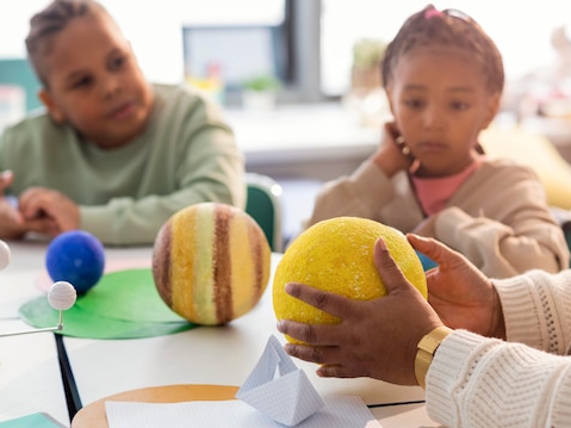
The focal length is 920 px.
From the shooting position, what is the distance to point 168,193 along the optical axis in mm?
1948

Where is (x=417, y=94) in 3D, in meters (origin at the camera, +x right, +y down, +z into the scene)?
(0.20, -0.18, 1.41)

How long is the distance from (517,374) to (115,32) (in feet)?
4.20

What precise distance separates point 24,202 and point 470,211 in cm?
83

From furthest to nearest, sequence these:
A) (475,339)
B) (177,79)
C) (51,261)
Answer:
(177,79) → (51,261) → (475,339)

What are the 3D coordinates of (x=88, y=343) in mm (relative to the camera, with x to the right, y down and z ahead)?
(-242, 160, 1127)

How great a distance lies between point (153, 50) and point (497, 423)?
314 cm

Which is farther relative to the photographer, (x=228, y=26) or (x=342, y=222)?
(x=228, y=26)

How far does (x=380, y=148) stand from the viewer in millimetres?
1561

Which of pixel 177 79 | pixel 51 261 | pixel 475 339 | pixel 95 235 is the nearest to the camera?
pixel 475 339

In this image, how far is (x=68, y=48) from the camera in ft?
6.01

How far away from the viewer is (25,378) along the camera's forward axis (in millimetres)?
1003

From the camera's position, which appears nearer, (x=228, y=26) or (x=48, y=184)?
(x=48, y=184)

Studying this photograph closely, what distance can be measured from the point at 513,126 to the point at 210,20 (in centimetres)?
134

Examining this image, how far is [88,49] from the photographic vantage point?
1.83 m

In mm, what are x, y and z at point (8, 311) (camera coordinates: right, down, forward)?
(-383, 135, 1266)

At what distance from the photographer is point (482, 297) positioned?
44.7 inches

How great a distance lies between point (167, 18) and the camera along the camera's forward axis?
375 centimetres

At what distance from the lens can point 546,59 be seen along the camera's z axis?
4357mm

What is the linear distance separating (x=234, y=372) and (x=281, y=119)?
2.84 meters

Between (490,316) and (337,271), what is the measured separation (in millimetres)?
285

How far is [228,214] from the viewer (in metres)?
1.18

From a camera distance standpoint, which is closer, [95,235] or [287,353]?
[287,353]
